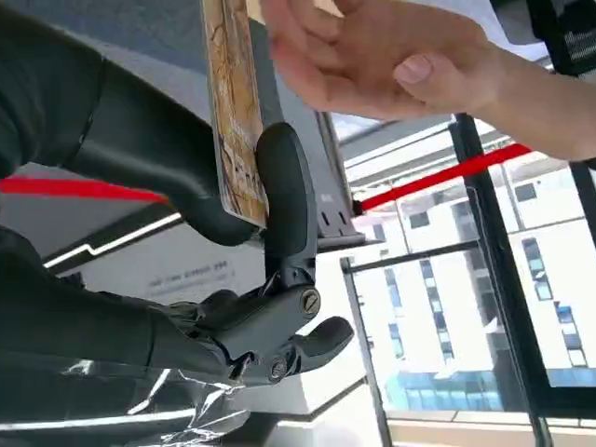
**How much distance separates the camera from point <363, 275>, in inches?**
158.8

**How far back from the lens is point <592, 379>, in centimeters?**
304.1

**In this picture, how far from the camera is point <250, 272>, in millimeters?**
3405

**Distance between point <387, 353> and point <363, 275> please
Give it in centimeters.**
77.3

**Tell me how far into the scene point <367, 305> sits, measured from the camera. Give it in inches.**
157.2

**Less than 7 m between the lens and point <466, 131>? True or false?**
true

